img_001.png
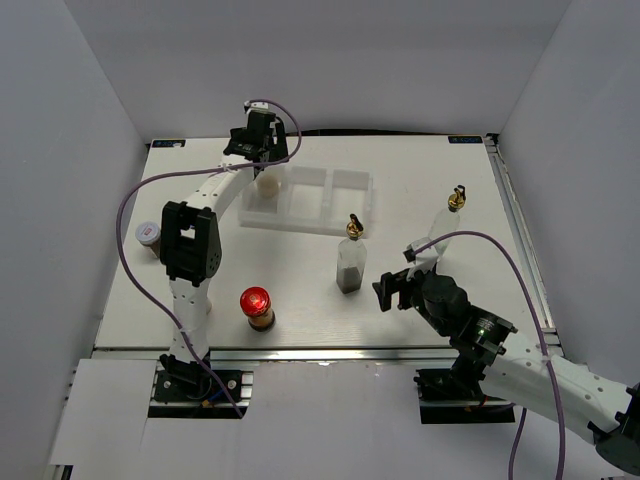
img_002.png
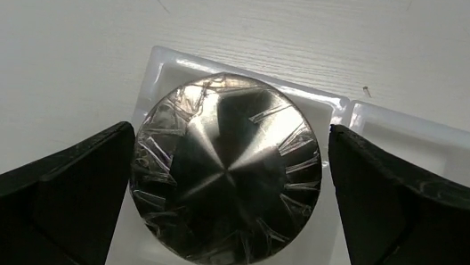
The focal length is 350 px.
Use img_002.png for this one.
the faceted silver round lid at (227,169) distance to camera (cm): 12.1
